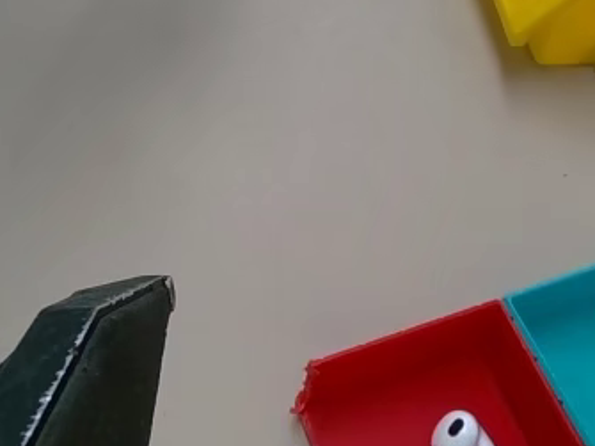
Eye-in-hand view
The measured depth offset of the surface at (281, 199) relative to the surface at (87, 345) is 8.7 in.
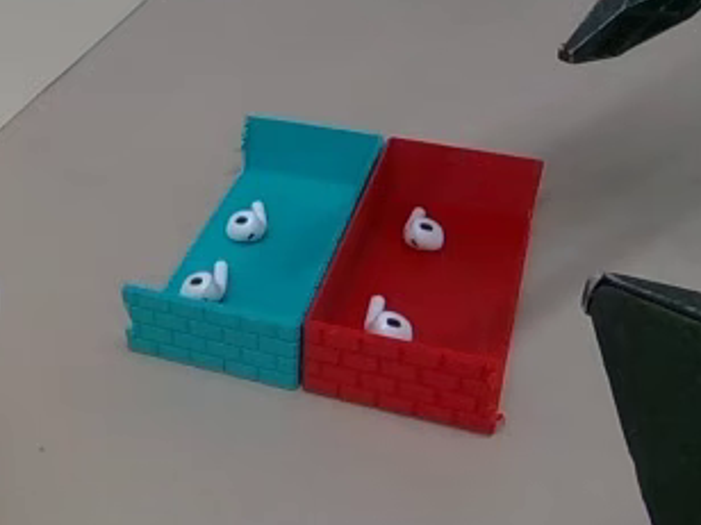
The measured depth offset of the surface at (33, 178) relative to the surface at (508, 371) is 3.9 in.
